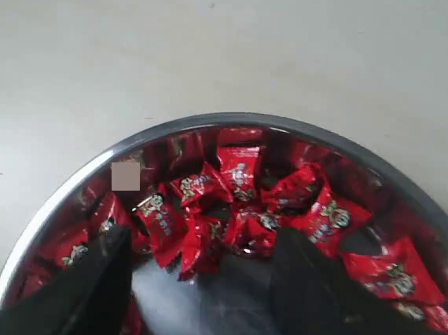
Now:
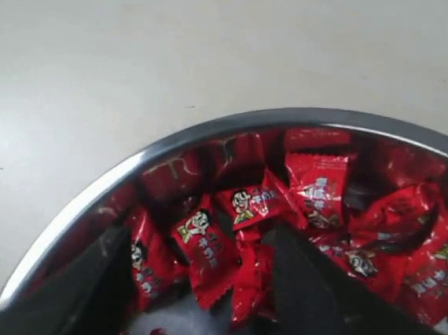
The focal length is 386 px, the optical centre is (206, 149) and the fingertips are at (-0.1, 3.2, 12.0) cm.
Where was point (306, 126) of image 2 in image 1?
[232, 127]
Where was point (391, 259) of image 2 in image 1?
[291, 219]
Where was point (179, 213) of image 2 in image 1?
[141, 197]
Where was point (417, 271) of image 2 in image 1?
[310, 226]
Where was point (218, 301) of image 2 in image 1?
[172, 261]
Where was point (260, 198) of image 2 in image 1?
[199, 180]
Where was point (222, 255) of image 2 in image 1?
[174, 225]
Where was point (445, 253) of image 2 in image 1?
[327, 211]
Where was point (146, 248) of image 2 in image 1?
[116, 222]
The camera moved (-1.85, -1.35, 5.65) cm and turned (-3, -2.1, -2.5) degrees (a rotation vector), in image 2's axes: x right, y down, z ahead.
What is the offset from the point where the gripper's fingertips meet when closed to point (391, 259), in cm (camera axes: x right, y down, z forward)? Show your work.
Same point in image 1: (291, 219)
Lens distortion: small
Without the rotation = (291, 219) rotated by (3, 2.1, 2.5) degrees = (302, 203)
Disparity in x = 302 − 391 = -89 px
Pixels from centre = 302 − 206 = 96 px
Depth = (focal length × move right − pixels from centre × move ahead) ÷ disparity = (386 × (-1.85) − 96 × 5.65) ÷ (-89) = (-714.1 − 542.4) ÷ (-89) = -1256.5 ÷ (-89) = 14.1 cm
Right of the camera = (x − centre x) × depth ÷ focal length = (391 − 206) × 14.1 ÷ 386 = 6.8 cm
Down from the camera = (y − centre y) × depth ÷ focal length = (259 − 149) × 14.1 ÷ 386 = 4.0 cm
Offset = (right, down, depth) − fingertips = (6.8, 4.0, 14.1) − (-0.1, 3.2, 12.0) = (6.9, 0.8, 2.1) cm
Between the fingers? no
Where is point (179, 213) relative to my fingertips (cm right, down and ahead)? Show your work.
Same point in image 1: (141, 197)
Lens distortion: small
Without the rotation = (141, 197) rotated by (3, 2.1, 2.5) degrees = (154, 174)
Disparity in y = 174 − 213 = -39 px
Pixels from centre = 174 − 149 = 25 px
Depth = (focal length × move down − pixels from centre × move ahead) ÷ disparity = (386 × (-1.35) − 25 × 5.65) ÷ (-39) = (-521.1 − 141.25) ÷ (-39) = -662.35 ÷ (-39) = 17.0 cm
Right of the camera = (x − centre x) × depth ÷ focal length = (179 − 206) × 17.0 ÷ 386 = -1.2 cm
Down from the camera = (y − centre y) × depth ÷ focal length = (213 − 149) × 17.0 ÷ 386 = 2.8 cm
Offset = (right, down, depth) − fingertips = (-1.2, 2.8, 17.0) − (-0.1, 3.2, 12.0) = (-1.1, -0.4, 5.0) cm
Between the fingers? no
